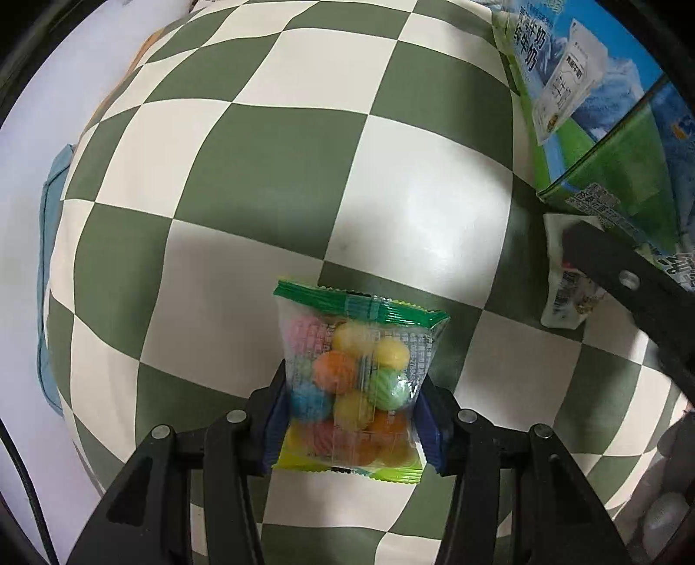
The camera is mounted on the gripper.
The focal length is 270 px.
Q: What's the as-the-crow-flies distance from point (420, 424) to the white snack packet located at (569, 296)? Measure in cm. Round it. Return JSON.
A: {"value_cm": 9}
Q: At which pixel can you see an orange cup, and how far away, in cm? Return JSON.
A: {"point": null, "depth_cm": null}
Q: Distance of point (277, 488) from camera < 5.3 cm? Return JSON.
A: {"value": false}
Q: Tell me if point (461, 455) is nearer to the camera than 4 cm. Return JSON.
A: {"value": false}
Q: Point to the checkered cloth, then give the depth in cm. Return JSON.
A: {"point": [261, 183], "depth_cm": 11}
